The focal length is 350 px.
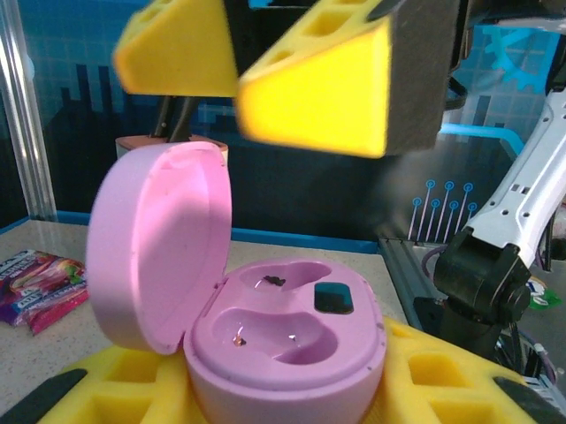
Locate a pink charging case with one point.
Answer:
(292, 344)

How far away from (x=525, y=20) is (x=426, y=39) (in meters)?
0.217

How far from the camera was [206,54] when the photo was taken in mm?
155

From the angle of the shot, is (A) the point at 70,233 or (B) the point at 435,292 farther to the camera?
(A) the point at 70,233

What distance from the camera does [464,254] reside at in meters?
0.366

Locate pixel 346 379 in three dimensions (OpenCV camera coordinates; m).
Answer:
(0.010, 0.027, 0.056)

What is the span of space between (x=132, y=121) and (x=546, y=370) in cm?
76.1

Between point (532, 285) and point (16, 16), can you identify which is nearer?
point (532, 285)

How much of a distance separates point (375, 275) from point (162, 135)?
1.344 ft

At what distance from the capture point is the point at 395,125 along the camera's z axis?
0.090 m

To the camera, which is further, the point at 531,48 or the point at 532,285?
the point at 531,48

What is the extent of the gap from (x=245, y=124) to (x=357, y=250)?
63.6 centimetres

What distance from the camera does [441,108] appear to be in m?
0.106

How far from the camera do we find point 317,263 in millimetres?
90

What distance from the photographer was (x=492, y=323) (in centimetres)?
36.8

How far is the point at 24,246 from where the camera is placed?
23.33 inches

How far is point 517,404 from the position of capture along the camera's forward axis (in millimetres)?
54

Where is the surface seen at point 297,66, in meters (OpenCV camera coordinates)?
(0.003, -0.033, 0.078)
